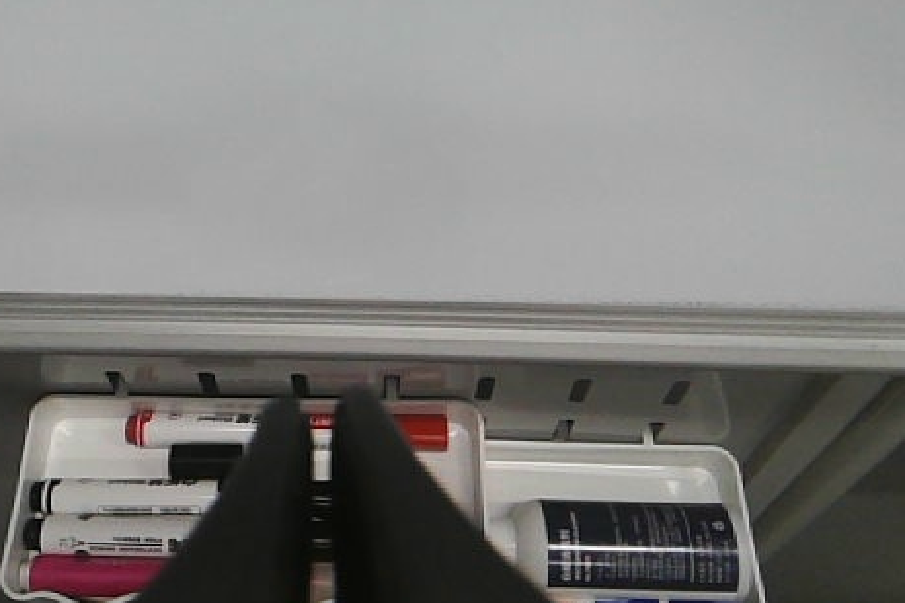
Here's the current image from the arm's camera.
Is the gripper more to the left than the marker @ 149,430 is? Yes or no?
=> no
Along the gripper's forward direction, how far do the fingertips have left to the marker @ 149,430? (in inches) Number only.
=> 11
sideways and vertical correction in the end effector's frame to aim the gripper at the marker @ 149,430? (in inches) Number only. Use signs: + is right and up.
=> [-3, -7]
